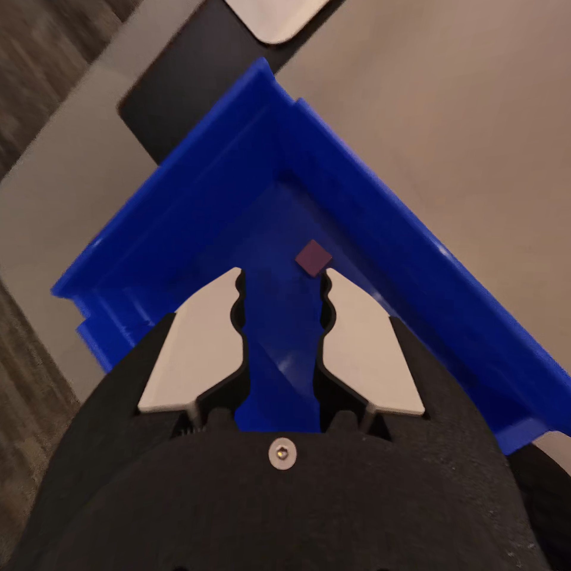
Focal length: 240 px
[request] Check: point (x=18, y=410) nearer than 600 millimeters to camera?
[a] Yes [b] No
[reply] b
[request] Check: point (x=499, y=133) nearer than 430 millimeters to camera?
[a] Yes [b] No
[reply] a
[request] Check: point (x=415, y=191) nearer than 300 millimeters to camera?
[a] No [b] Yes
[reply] b
